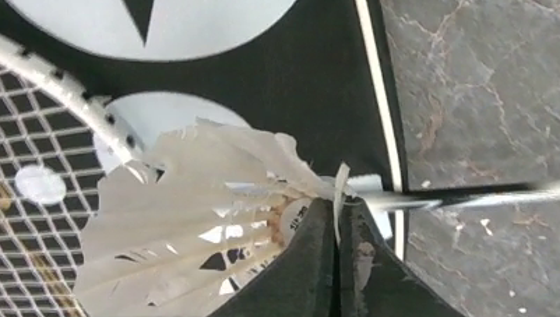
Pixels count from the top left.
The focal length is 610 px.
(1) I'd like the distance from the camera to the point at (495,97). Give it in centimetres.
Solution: 19.8 centimetres
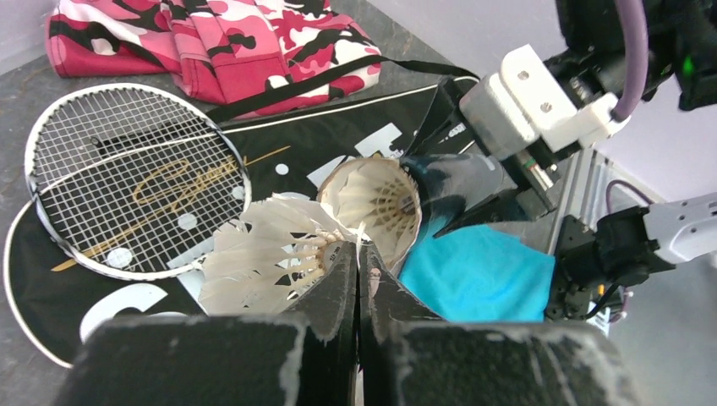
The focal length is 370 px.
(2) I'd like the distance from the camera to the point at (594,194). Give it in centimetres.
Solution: 68.0 centimetres
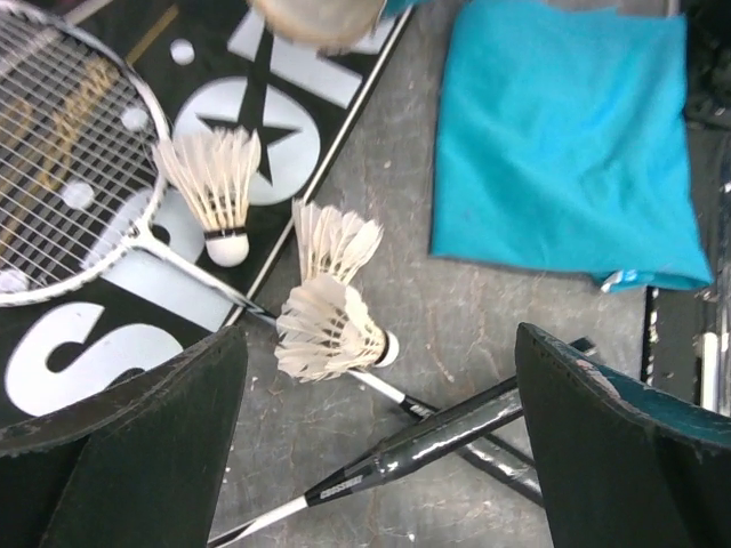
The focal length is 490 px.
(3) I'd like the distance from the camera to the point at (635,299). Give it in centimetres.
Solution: 38.4 centimetres
